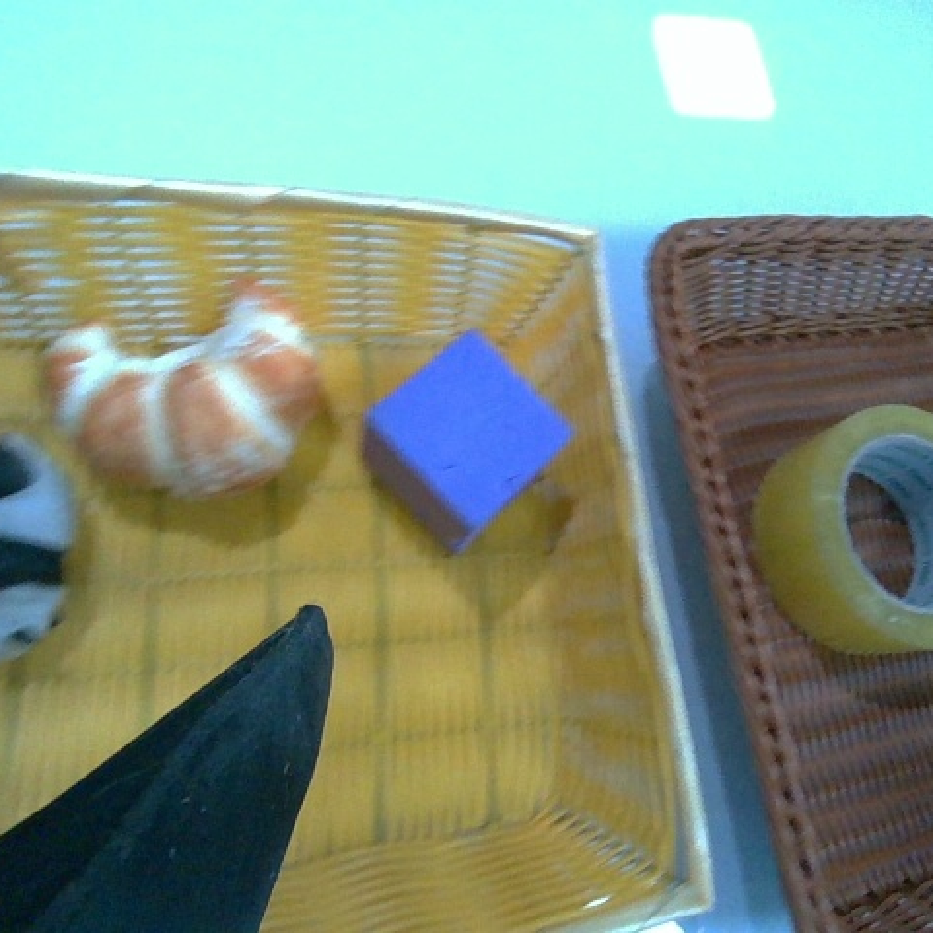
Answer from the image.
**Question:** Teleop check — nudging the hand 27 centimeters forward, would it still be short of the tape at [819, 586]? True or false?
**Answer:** False.

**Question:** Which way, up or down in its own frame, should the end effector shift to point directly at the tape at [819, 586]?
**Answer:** Down.

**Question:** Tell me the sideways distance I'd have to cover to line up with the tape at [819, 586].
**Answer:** 3.9 inches right.

